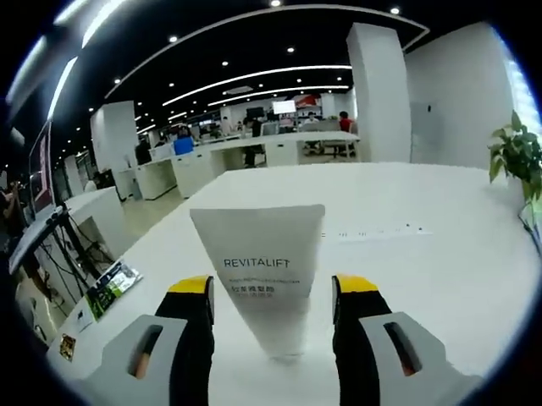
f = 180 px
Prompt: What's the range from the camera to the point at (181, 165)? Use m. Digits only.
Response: 2.44

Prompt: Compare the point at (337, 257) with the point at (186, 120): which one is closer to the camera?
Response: point at (337, 257)

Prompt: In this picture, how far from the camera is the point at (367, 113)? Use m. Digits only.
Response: 1.97

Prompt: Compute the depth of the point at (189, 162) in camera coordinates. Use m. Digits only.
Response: 2.41

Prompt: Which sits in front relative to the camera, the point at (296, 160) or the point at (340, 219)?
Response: point at (340, 219)

